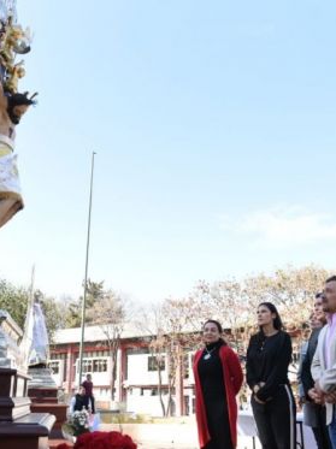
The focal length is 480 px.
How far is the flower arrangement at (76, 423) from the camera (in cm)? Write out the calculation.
Edge pixels: (62, 427), (90, 427)
Physical span ≈ 26.2 cm
Apparent span = 90 − 62 = 28 px
Depth = focal length × physical span ÷ apparent span = 480 × 26.2 ÷ 28 = 449.1 cm
